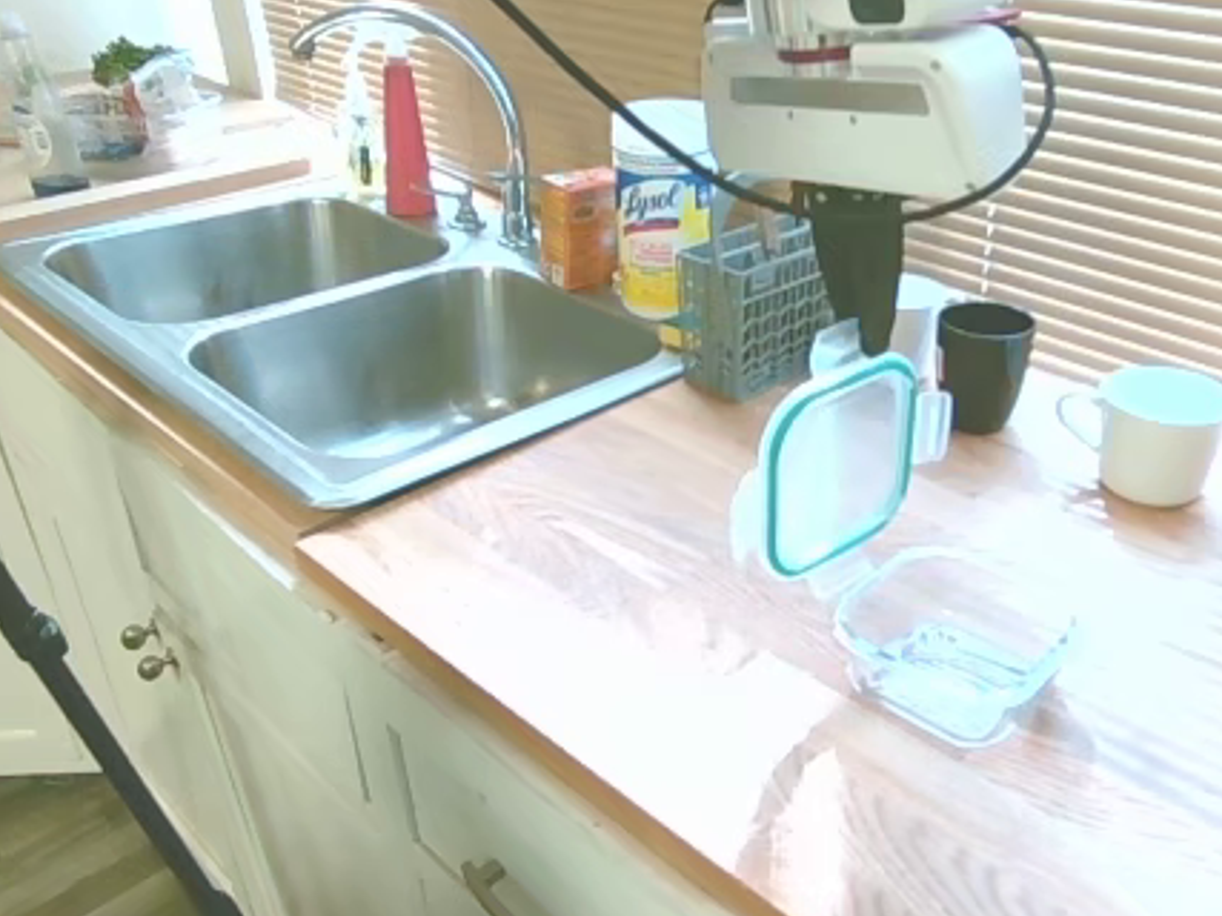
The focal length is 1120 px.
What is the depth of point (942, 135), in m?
0.508
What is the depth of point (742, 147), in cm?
62.2
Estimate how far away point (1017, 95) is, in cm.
50.3
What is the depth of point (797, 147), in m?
0.588
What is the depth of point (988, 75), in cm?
49.0
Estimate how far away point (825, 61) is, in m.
0.533
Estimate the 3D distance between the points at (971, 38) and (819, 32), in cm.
7.8
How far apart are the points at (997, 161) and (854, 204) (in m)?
0.098
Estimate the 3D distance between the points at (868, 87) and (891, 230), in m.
0.080
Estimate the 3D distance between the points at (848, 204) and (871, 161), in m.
0.039
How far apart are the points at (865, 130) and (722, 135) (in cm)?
11.5
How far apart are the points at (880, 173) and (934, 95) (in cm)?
5.5
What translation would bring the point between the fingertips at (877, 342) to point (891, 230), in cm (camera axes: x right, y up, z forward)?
0.2, 5.4, -4.4
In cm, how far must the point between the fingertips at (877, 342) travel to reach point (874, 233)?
7.3
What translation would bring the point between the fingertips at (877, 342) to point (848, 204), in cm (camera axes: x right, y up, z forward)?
-2.0, 6.7, -4.6
